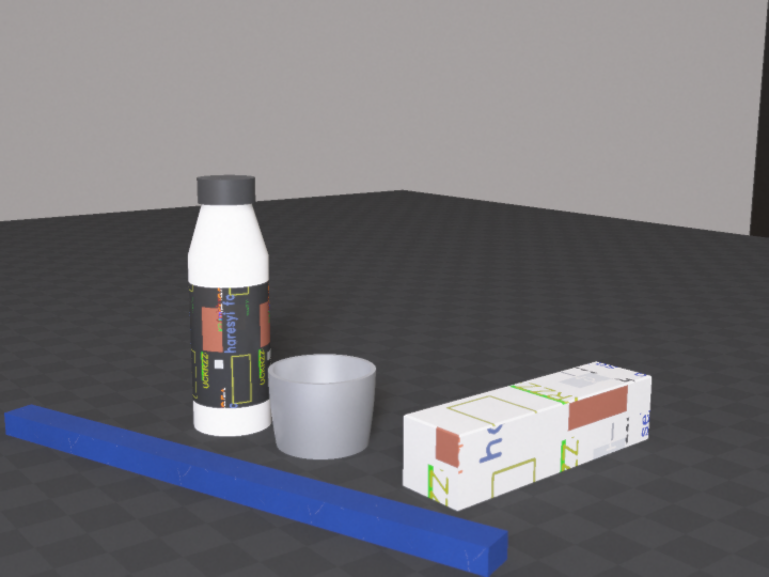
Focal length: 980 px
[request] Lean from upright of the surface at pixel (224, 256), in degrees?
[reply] 16
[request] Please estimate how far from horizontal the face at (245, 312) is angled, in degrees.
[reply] 90
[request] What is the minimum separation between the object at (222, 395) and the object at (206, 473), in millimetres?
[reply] 41
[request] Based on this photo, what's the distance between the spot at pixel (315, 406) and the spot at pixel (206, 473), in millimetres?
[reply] 64
